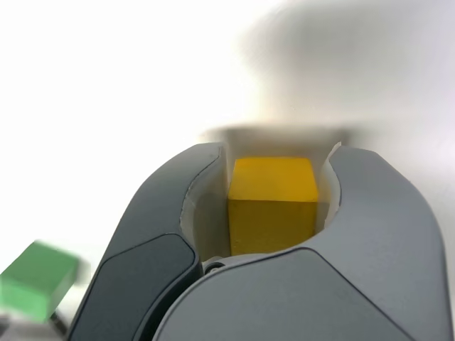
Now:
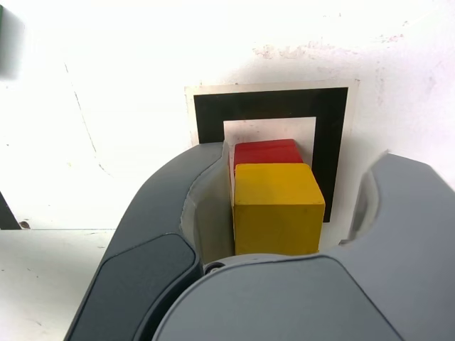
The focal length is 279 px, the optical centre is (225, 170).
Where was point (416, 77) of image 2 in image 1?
hidden
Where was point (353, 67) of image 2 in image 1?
hidden
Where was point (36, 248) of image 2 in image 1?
out of view
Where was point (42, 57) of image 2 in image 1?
hidden
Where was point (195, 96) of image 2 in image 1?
hidden
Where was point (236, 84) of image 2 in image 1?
hidden
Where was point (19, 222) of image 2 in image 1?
out of view
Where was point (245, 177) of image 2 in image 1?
moved
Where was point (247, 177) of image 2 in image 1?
moved
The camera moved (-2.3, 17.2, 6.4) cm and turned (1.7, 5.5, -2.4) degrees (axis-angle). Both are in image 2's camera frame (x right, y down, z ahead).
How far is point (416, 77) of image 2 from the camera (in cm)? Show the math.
Match in image 1: hidden, so can't triangulate
Depth by eye ~ 16.7 cm
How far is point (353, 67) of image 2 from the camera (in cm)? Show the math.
Match in image 1: hidden, so can't triangulate
Depth by eye ~ 16.7 cm
